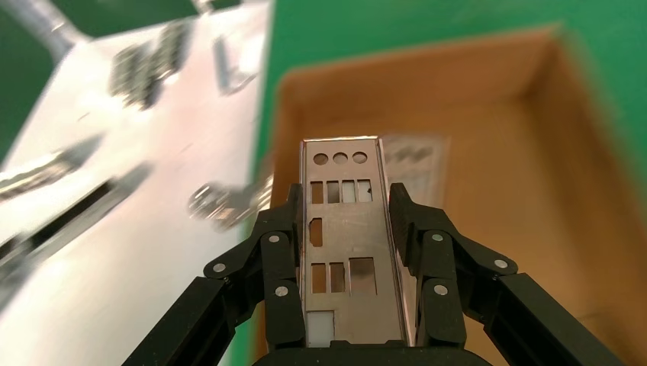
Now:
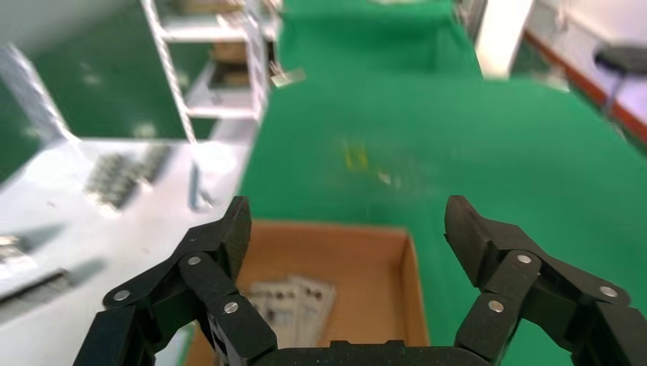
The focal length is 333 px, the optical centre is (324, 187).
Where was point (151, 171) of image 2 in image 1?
[171, 58]
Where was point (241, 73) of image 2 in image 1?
out of view
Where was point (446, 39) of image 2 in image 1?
out of view
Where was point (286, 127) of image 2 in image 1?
out of view
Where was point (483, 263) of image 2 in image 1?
on the gripper
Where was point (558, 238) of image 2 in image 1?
out of view
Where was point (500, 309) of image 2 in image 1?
on the gripper
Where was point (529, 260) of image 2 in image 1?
on the gripper
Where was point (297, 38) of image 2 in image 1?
out of view
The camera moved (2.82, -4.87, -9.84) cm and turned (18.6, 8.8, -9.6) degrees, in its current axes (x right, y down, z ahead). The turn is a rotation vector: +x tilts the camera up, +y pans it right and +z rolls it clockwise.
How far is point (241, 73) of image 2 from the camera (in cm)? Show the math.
In image 1: out of view, so can't triangulate
Depth ≈ 164.3 cm
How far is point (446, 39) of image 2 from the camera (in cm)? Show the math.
In image 1: out of view, so can't triangulate
Depth ≈ 111.8 cm
